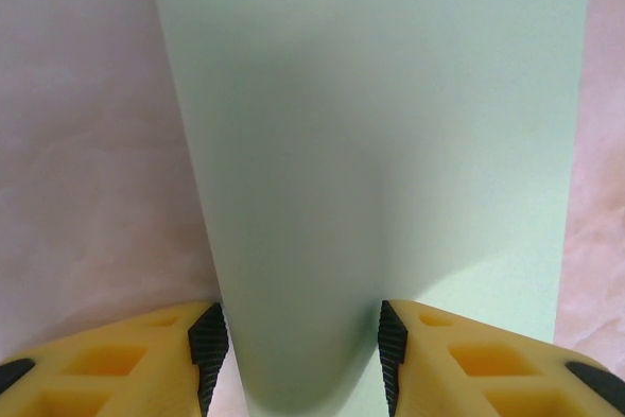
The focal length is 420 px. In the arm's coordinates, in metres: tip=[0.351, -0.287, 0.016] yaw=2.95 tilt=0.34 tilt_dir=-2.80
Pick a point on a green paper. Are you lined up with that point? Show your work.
Green paper: pixel (376, 62)
Spot straight below the gripper: (297, 317)
Error right in the picture ~ 0.016 m
Error up in the picture ~ 0.055 m
Picture right, in the arm's axes = (cos(yaw), sin(yaw)) = (cos(2.95), sin(2.95)) = (-0.982, 0.190)
Picture up, in the arm's axes = (-sin(yaw), cos(yaw)) = (-0.190, -0.982)
Move = error right * picture right + error up * picture up = 0.016 * (-0.982, 0.190) + 0.055 * (-0.190, -0.982) = (-0.026, -0.051) m
Goal = tip + move = (0.351, -0.287) + (-0.026, -0.051) = (0.325, -0.338) m
Distance to move = sqrt((-0.026)**2 + (-0.051)**2) = 0.057 m
Lined up (within 0.02 m)? 0.057 >= 0.02, so no
